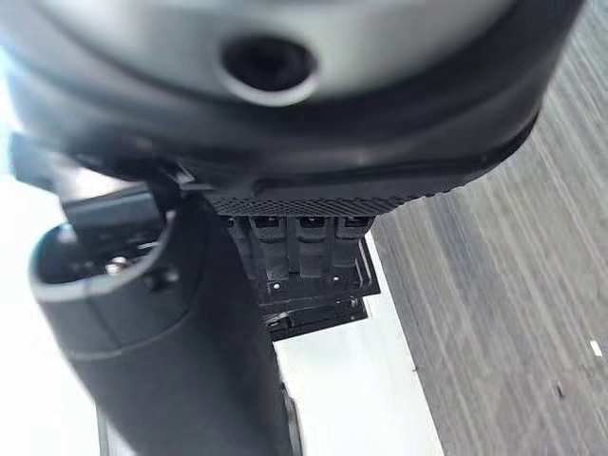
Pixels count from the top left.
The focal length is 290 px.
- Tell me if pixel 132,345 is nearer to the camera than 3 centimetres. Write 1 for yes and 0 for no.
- 0
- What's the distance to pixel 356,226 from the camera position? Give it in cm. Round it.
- 12 centimetres
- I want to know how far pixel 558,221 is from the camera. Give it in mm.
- 580 millimetres
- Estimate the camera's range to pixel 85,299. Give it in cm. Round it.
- 4 centimetres
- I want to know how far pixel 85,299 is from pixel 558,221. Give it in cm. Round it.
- 77 centimetres
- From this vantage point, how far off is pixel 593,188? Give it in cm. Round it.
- 53 centimetres
